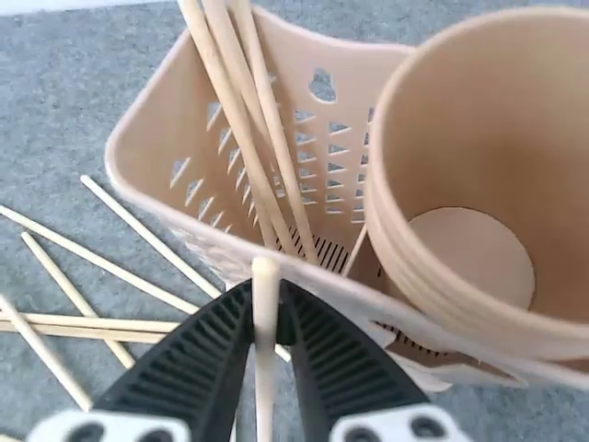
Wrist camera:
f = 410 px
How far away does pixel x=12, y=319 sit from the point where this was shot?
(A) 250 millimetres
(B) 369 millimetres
(A) 250 millimetres
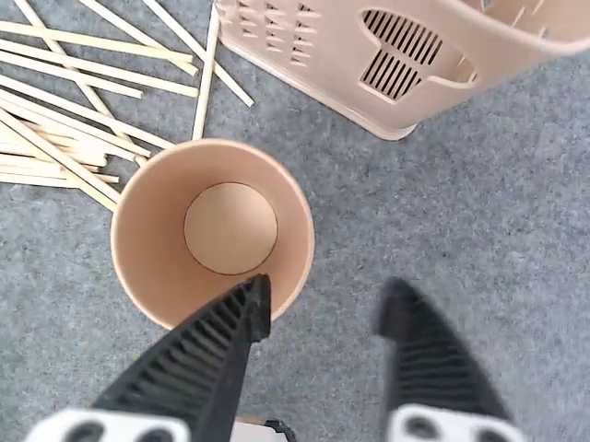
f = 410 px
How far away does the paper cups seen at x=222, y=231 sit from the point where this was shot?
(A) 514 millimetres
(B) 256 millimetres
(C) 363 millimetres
(B) 256 millimetres
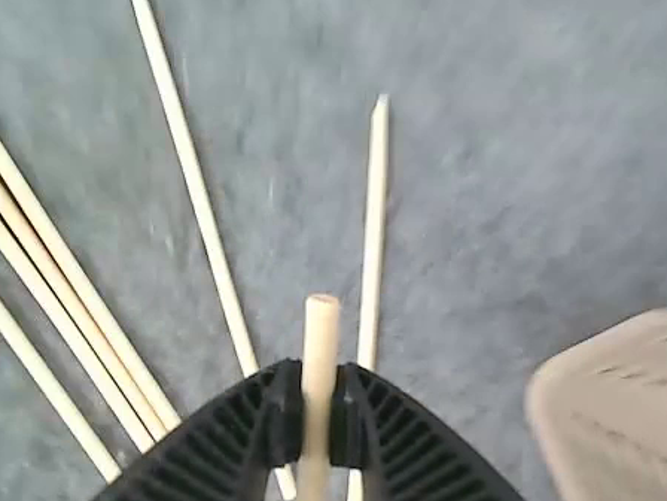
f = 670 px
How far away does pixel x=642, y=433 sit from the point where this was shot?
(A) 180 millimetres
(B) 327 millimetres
(A) 180 millimetres
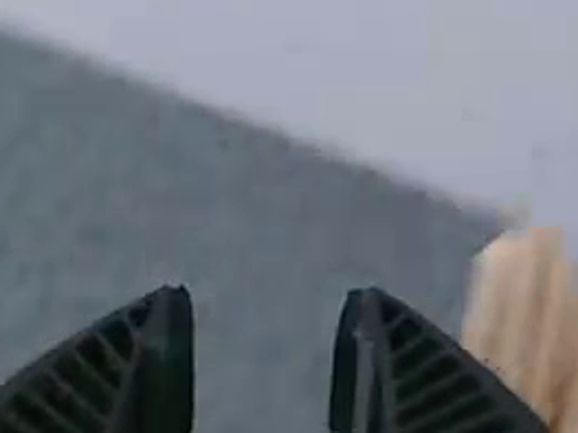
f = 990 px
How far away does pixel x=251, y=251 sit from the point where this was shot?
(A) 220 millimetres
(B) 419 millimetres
(B) 419 millimetres
